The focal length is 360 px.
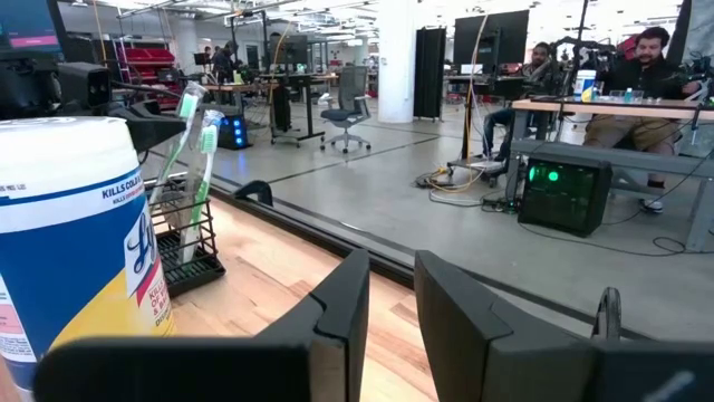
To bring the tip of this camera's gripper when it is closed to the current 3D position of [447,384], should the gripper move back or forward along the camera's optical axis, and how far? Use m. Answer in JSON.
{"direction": "back", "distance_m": 0.031}

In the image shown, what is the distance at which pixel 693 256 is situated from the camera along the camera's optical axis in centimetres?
236.2

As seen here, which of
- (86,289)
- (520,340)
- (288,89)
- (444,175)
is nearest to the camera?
(520,340)

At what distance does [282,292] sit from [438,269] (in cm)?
36.5

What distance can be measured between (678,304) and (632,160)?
3.380 ft

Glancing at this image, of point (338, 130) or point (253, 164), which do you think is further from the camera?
point (338, 130)

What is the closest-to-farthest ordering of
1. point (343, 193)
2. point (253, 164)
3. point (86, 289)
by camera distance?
point (86, 289) < point (343, 193) < point (253, 164)

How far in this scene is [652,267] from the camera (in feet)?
7.391

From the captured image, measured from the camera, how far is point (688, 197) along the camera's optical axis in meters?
3.371

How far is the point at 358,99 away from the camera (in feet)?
15.787

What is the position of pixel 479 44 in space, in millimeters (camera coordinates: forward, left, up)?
(3297, -1107, 1443)

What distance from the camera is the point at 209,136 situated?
0.389 meters

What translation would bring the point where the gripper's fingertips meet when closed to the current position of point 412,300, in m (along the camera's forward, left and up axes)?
(0.303, -0.051, -0.095)

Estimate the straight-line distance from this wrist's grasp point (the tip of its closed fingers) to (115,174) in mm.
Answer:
213

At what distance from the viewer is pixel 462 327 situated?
0.068 m

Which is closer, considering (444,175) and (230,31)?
(444,175)

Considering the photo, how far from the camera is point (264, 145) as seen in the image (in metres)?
5.243

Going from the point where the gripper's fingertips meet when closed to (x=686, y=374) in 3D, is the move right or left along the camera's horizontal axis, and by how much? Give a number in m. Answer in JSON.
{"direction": "right", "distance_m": 0.022}

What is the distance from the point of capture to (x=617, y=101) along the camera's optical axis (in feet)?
8.214

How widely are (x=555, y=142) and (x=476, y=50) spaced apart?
1.092m

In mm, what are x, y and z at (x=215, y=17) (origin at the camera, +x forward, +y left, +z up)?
(5533, 2203, 2840)

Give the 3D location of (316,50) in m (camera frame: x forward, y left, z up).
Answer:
(5.639, 0.662, 2.356)

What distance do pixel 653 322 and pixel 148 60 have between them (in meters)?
6.350

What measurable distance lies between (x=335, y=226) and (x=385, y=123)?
4235 mm

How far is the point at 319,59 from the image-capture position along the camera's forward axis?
5349 millimetres

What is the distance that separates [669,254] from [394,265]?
2831mm

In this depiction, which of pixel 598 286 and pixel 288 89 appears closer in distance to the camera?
pixel 598 286
